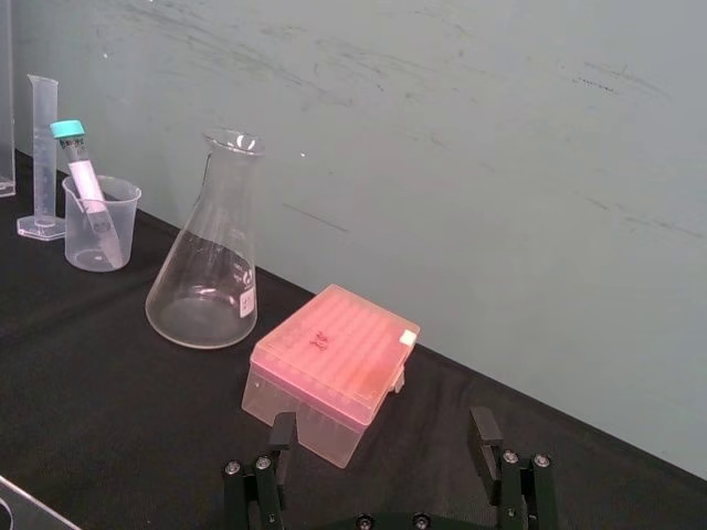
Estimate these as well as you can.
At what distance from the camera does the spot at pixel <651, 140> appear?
Approximately 20.6 inches.
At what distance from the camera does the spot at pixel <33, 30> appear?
Approximately 31.0 inches.
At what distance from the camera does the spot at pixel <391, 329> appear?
Approximately 13.1 inches.
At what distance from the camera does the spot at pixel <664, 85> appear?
Approximately 19.8 inches.
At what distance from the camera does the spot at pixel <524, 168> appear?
Approximately 22.9 inches.
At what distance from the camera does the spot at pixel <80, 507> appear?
Approximately 8.3 inches.
